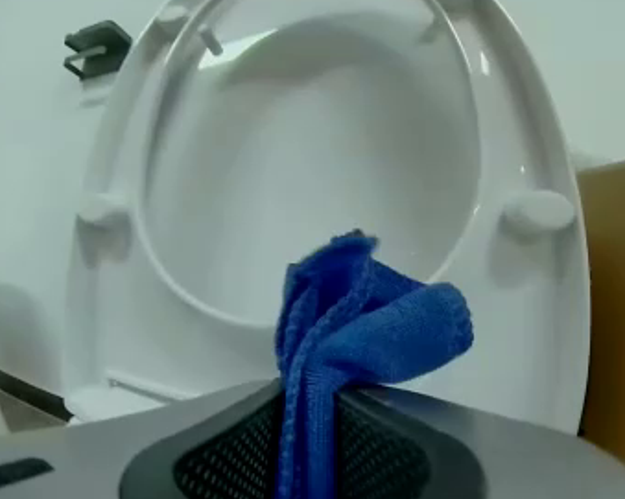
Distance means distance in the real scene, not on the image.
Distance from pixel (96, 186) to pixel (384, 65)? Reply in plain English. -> I get 0.293m.
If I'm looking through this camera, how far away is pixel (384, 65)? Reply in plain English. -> Its depth is about 0.232m.
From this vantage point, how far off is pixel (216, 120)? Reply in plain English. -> Approximately 0.252m.
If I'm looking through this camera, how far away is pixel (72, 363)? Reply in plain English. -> Somewhere near 0.188m.
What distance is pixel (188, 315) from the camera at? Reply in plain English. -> Close to 0.225m.
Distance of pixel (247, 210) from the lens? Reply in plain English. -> It's about 0.233m away.
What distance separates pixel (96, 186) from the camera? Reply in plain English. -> 0.208m.
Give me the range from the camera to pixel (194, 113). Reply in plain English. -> About 0.256m from the camera.
